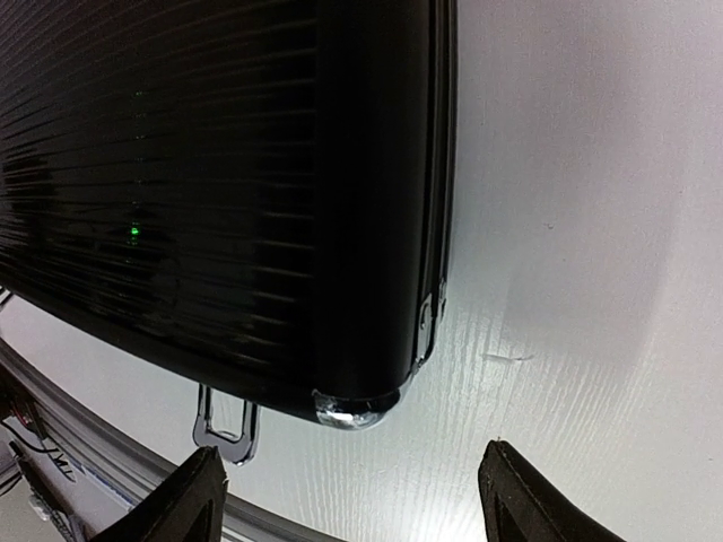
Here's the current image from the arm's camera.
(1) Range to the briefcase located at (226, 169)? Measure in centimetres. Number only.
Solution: 6.7
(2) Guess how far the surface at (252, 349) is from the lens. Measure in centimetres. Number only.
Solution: 7.7
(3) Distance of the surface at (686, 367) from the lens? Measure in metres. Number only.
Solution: 0.100
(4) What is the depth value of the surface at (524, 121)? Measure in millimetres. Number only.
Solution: 101
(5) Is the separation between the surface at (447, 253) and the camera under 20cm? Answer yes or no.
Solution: Yes
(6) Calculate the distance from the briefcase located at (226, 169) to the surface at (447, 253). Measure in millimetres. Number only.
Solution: 75
